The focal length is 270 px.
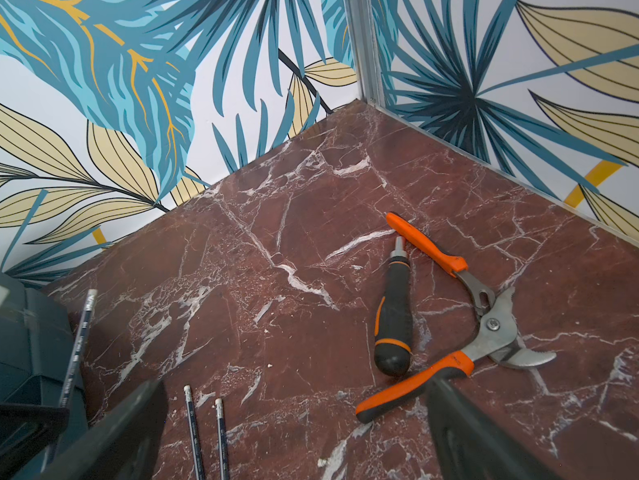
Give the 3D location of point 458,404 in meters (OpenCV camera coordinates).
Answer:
(0.039, 0.044, 0.084)

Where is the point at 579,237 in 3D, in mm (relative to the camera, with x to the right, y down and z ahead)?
(267, -2, 311)

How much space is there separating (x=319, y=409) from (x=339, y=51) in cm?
61.2

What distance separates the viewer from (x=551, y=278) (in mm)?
295

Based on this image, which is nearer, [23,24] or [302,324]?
[302,324]

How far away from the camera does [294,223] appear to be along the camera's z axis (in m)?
0.442

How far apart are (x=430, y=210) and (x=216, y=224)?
36.1 cm

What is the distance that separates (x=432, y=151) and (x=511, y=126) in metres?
0.099

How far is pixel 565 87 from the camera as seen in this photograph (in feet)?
1.055

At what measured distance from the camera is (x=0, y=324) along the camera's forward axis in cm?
30.4

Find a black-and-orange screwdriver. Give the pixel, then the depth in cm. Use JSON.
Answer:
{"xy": [393, 319], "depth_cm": 27.3}

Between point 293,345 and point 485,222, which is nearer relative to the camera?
point 293,345

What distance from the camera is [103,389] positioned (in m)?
0.349

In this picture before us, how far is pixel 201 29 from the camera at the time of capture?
1.504 ft

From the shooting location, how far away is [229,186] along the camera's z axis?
56.2 cm

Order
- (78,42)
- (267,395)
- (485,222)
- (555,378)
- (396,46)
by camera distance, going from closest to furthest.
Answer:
(555,378), (267,395), (485,222), (78,42), (396,46)

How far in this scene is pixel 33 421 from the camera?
0.616 feet

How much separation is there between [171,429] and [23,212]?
50.9 cm
